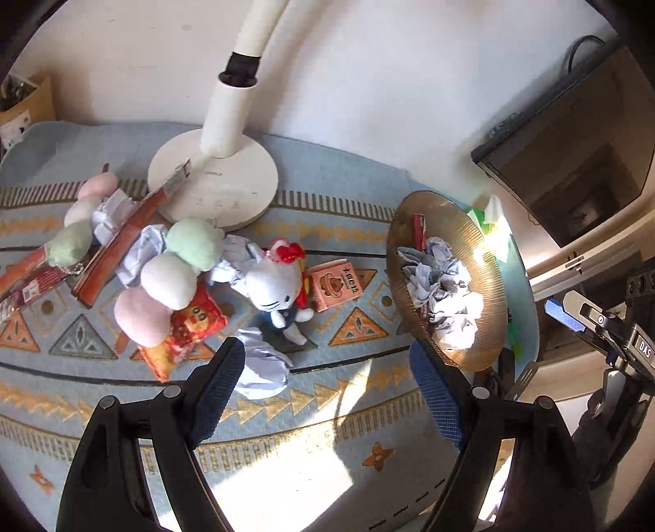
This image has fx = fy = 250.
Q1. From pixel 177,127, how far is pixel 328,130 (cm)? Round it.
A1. about 22 centimetres

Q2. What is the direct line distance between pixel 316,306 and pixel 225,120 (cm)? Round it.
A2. about 22 centimetres

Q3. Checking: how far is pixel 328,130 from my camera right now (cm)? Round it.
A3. about 33 centimetres

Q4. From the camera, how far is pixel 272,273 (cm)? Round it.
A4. about 19 centimetres

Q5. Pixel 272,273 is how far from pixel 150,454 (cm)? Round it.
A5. about 20 centimetres

